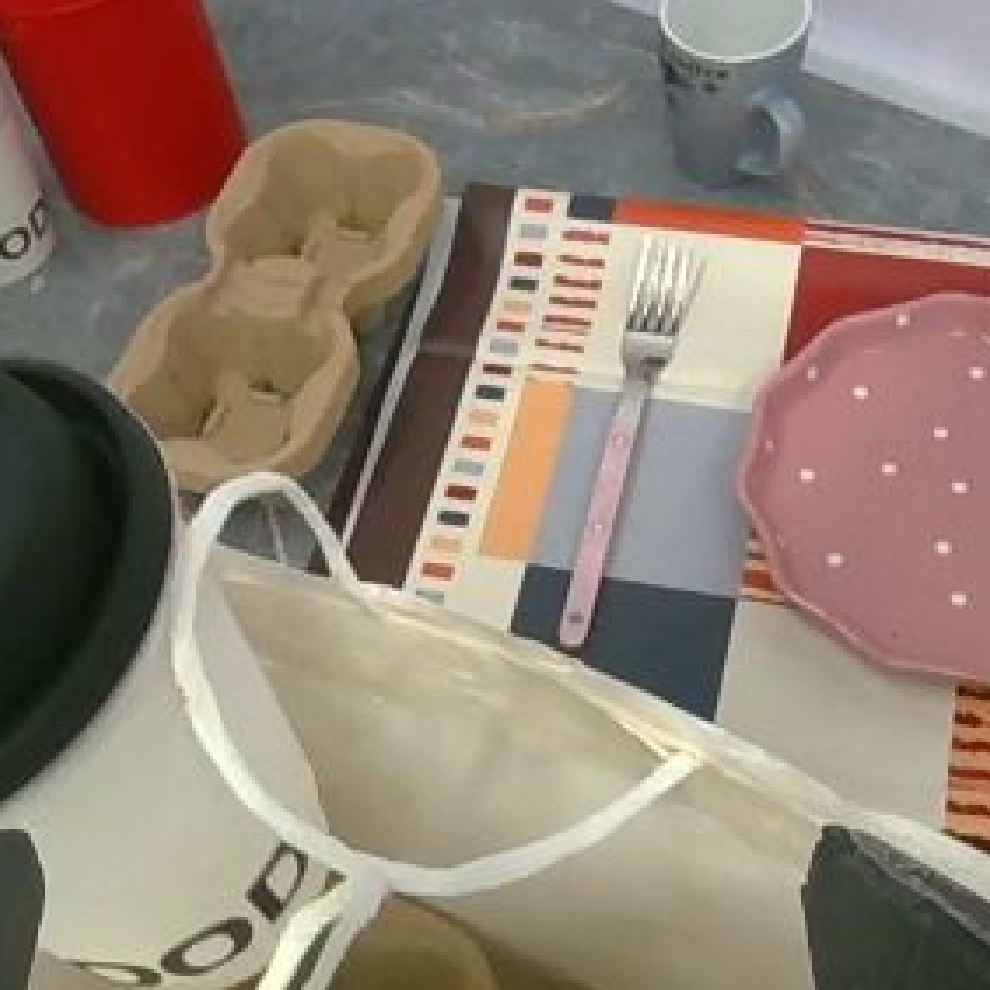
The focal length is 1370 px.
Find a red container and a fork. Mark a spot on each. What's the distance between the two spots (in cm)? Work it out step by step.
Red container: pixel (106, 36), depth ≈ 63.3 cm
Fork: pixel (666, 281), depth ≈ 66.0 cm
Gap in the image plane ≈ 28.5 cm
Depth gap = 66.0 - 63.3 = 2.7 cm
Total distance = sqrt(gap in the image plane^2 + depth gap^2) = sqrt(28.5^2 + 2.7^2) = 28.6 cm
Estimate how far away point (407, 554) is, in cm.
61.3
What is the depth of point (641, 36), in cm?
75.3
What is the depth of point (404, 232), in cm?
63.0
